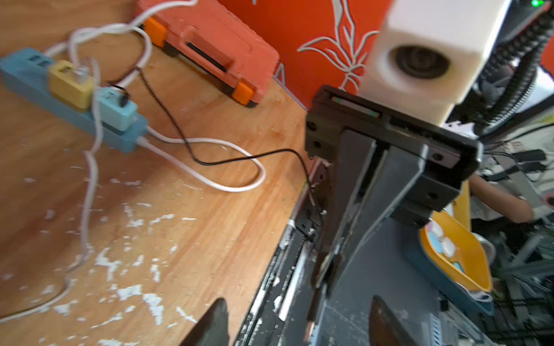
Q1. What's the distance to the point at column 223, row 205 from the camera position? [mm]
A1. 421 millimetres

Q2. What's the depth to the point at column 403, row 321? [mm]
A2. 526 millimetres

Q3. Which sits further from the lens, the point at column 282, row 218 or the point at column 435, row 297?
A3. the point at column 435, row 297

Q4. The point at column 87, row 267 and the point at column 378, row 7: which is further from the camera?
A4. the point at column 378, row 7

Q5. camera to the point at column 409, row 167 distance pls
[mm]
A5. 129 millimetres

